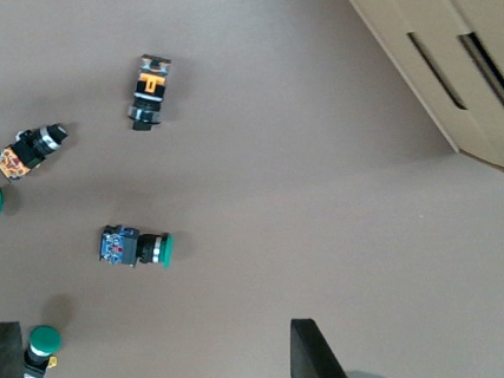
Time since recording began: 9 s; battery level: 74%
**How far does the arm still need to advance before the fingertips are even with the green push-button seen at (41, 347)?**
0.348 m

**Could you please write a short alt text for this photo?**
Several small electronic parts, some with green caps, are scattered near a pale slotted object.

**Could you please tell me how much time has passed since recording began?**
9 s

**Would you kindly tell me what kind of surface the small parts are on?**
A plain grey, flat surface

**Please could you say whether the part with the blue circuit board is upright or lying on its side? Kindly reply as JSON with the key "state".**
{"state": "lying on its side"}

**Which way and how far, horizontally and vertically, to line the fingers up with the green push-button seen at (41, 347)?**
left by 0.156 m, down by 0.200 m

